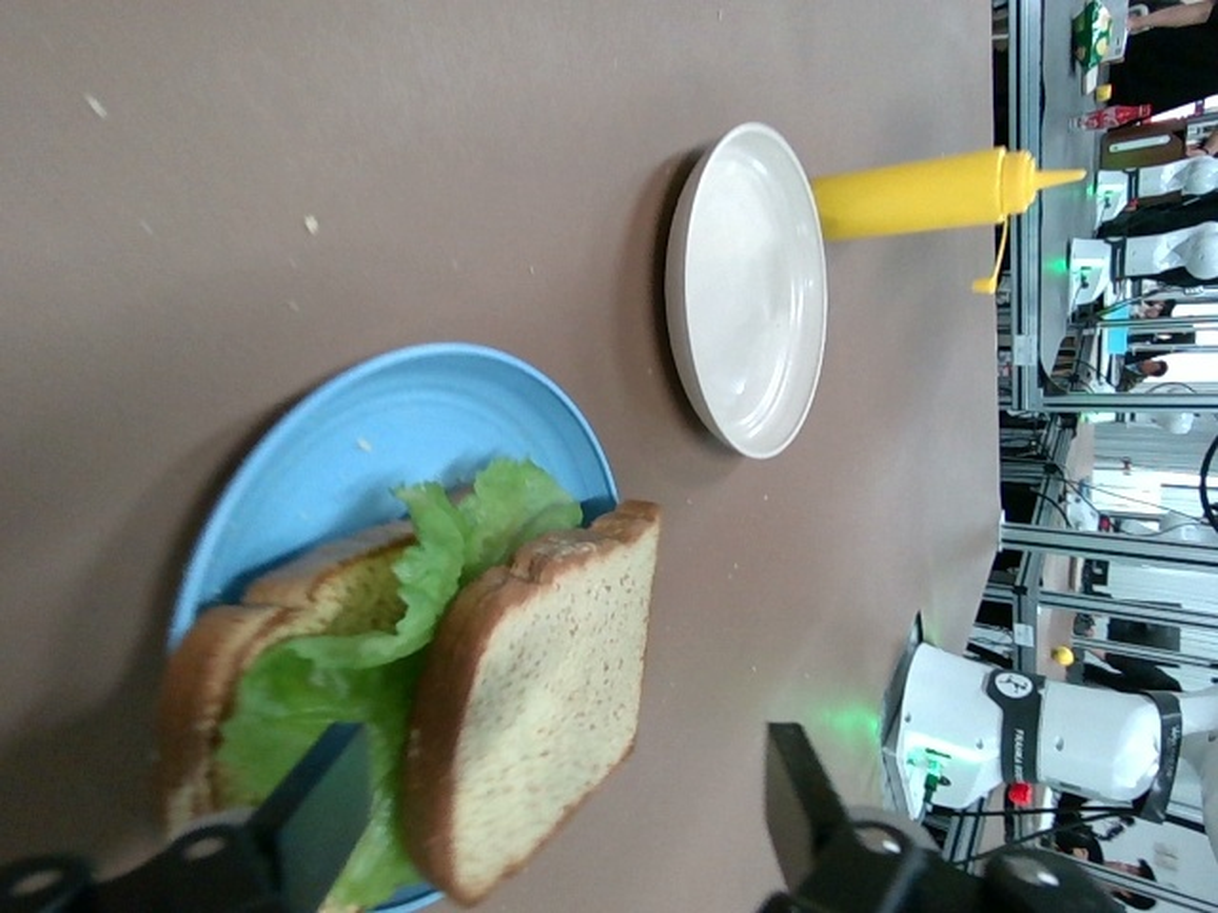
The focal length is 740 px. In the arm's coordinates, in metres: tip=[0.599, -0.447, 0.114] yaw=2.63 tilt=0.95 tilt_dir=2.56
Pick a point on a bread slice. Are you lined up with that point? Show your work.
Bread slice: pixel (530, 685)
Where the gripper would land, going straight down: (375, 670)
Offset right in the picture: about 0.043 m
Offset up in the picture: about -0.017 m
Picture right, in the arm's axes = (cos(yaw), sin(yaw)) = (cos(2.63), sin(2.63)) = (-0.872, 0.490)
Picture up, in the arm's axes = (-sin(yaw), cos(yaw)) = (-0.490, -0.872)
Move = offset right * picture right + offset up * picture up = 0.043 * (-0.872, 0.490) + (-0.017) * (-0.490, -0.872) = (-0.029, 0.036) m
Target = tip + move = (0.599, -0.447) + (-0.029, 0.036) = (0.570, -0.411) m
Distance to move = sqrt((-0.029)^2 + 0.036^2) = 0.046 m
Lined up (within 0.02 m)? 0.046 >= 0.02, so no
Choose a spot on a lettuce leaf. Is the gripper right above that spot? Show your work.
Lettuce leaf: pixel (311, 683)
Where the gripper would land, going straight down: (375, 670)
Offset right in the picture: about -0.017 m
Offset up in the picture: about 0.001 m
Picture right, in the arm's axes = (cos(yaw), sin(yaw)) = (cos(2.63), sin(2.63)) = (-0.872, 0.490)
Picture up, in the arm's axes = (-sin(yaw), cos(yaw)) = (-0.490, -0.872)
Move = offset right * picture right + offset up * picture up = -0.017 * (-0.872, 0.490) + 0.001 * (-0.490, -0.872) = (0.014, -0.009) m
Target = tip + move = (0.599, -0.447) + (0.014, -0.009) = (0.613, -0.456) m
Distance to move = sqrt(0.014^2 + (-0.009)^2) = 0.017 m
Lined up (within 0.02 m)? 0.017 < 0.02, so yes
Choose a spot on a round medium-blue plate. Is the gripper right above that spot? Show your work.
Round medium-blue plate: pixel (425, 413)
Where the gripper would land, going straight down: (375, 670)
Offset right in the picture: about 0.060 m
Offset up in the picture: about 0.066 m
Picture right, in the arm's axes = (cos(yaw), sin(yaw)) = (cos(2.63), sin(2.63)) = (-0.872, 0.490)
Picture up, in the arm's axes = (-sin(yaw), cos(yaw)) = (-0.490, -0.872)
Move = offset right * picture right + offset up * picture up = 0.060 * (-0.872, 0.490) + 0.066 * (-0.490, -0.872) = (-0.085, -0.028) m
Target = tip + move = (0.599, -0.447) + (-0.085, -0.028) = (0.514, -0.475) m
Distance to move = sqrt((-0.085)^2 + (-0.028)^2) = 0.089 m
Lined up (within 0.02 m)? 0.089 >= 0.02, so no
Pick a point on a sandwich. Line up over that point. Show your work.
Sandwich: pixel (471, 628)
Where the gripper would land, going straight down: (375, 670)
Offset right in the picture: about 0.022 m
Offset up in the picture: about 0.008 m
Picture right, in the arm's axes = (cos(yaw), sin(yaw)) = (cos(2.63), sin(2.63)) = (-0.872, 0.490)
Picture up, in the arm's axes = (-sin(yaw), cos(yaw)) = (-0.490, -0.872)
Move = offset right * picture right + offset up * picture up = 0.022 * (-0.872, 0.490) + 0.008 * (-0.490, -0.872) = (-0.023, 0.004) m
Target = tip + move = (0.599, -0.447) + (-0.023, 0.004) = (0.576, -0.443) m
Distance to move = sqrt((-0.023)^2 + 0.004^2) = 0.023 m
Lined up to begin with (within 0.02 m)? 0.023 >= 0.02, so no
